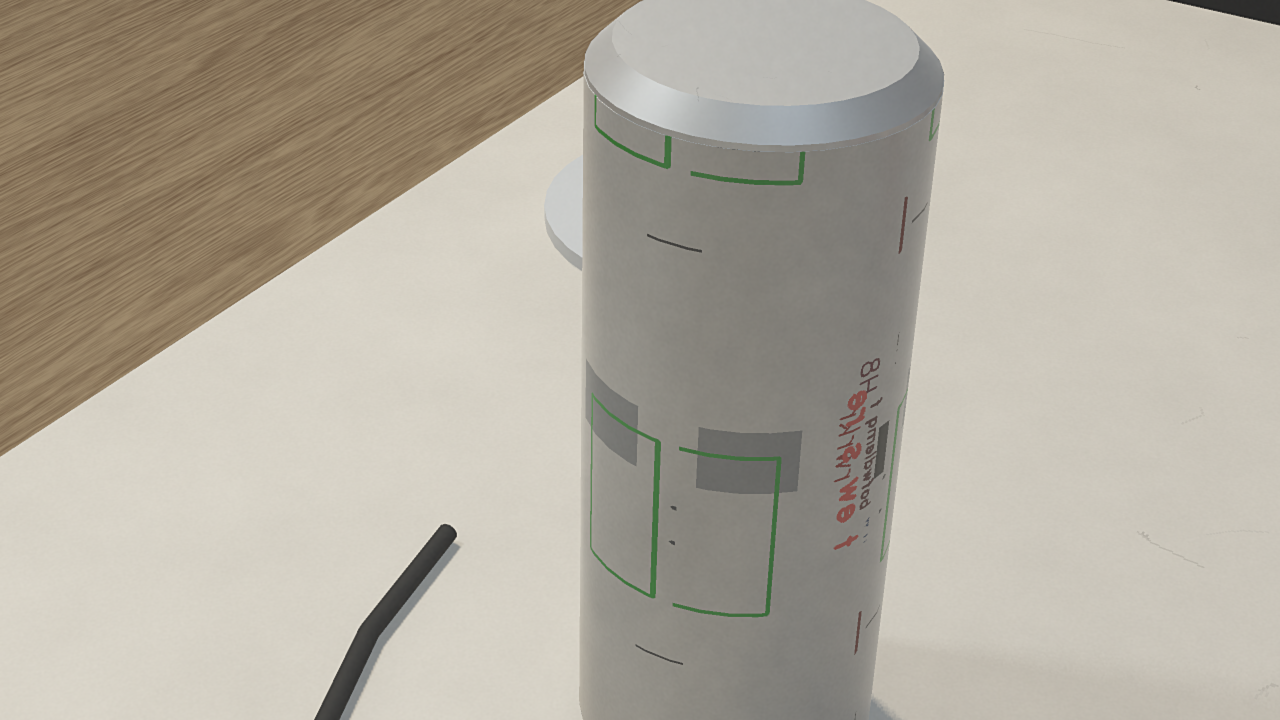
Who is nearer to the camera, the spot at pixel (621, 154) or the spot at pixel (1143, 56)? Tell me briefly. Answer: That would be the spot at pixel (621, 154).
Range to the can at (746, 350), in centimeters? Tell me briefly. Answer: Maybe 27.9 centimeters.
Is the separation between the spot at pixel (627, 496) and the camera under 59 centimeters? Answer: Yes.
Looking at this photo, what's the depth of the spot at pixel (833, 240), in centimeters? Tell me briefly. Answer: Depth: 27.1 centimeters.
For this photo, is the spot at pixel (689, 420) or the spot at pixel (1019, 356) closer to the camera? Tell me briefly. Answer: The spot at pixel (689, 420) is nearer the lens.
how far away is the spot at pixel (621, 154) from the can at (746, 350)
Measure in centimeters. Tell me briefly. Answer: Looks like 3.4 centimeters.
